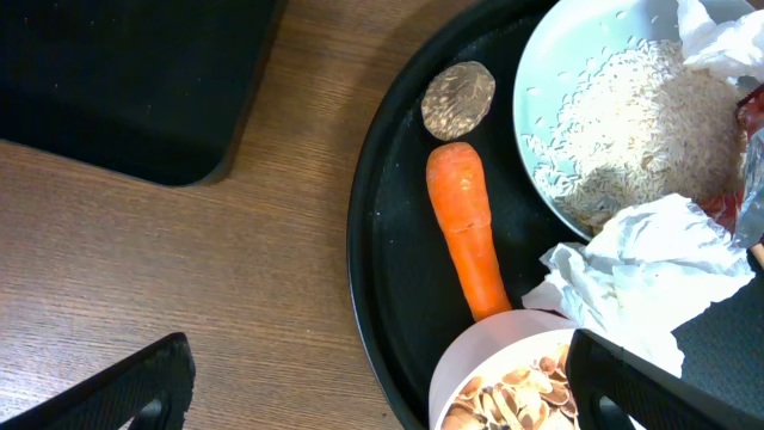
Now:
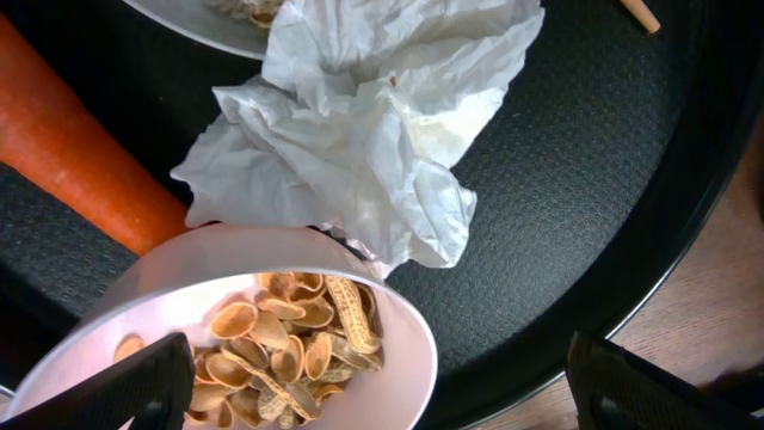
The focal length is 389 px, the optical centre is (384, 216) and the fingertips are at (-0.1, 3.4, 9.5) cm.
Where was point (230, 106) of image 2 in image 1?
[565, 254]
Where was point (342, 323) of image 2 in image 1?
[573, 407]
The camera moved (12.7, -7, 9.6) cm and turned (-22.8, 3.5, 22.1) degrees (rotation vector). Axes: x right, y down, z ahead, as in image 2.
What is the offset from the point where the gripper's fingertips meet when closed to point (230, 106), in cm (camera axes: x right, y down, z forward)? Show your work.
Match in image 1: (565, 254)
Lens distortion: small
Corrected for the turn = (565, 254) rotated by (22.8, -3.5, -22.1) degrees = (520, 28)
Parallax in x = 520 - 230 = 290 px
Pixels from centre = 520 - 384 = 136 px
Depth = (focal length × move right - pixels from centre × move ahead) / parallax = (389 × 12.7 - 136 × 9.6) / 290 = (4940.3 - 1305.6) / 290 = 3634.7 / 290 = 12.5 cm
Right of the camera = (x - centre x) × depth / focal length = (230 - 384) × 12.5 / 389 = -4.9 cm
Down from the camera = (y - centre y) × depth / focal length = (106 - 216) × 12.5 / 389 = -3.5 cm
Offset = (right, down, depth) - fingertips = (-4.9, -3.5, 12.5) - (-0.1, 3.4, 9.5) = (-4.8, -6.9, 3.0) cm
Would the fingertips close on that exact spot? no
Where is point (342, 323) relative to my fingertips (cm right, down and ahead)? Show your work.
Match in image 1: (573, 407)
Lens distortion: small
Corrected for the turn = (573, 407) rotated by (22.8, -3.5, -22.1) degrees = (557, 169)
Parallax in x = 557 - 342 = 215 px
Pixels from centre = 557 - 384 = 173 px
Depth = (focal length × move right - pixels from centre × move ahead) / parallax = (389 × 12.7 - 173 × 9.6) / 215 = (4940.3 - 1660.8) / 215 = 3279.5 / 215 = 15.3 cm
Right of the camera = (x - centre x) × depth / focal length = (342 - 384) × 15.3 / 389 = -1.7 cm
Down from the camera = (y - centre y) × depth / focal length = (323 - 216) × 15.3 / 389 = 4.2 cm
Offset = (right, down, depth) - fingertips = (-1.7, 4.2, 15.3) - (-0.1, 3.4, 9.5) = (-1.6, 0.8, 5.8) cm
Would the fingertips close on that exact spot? no
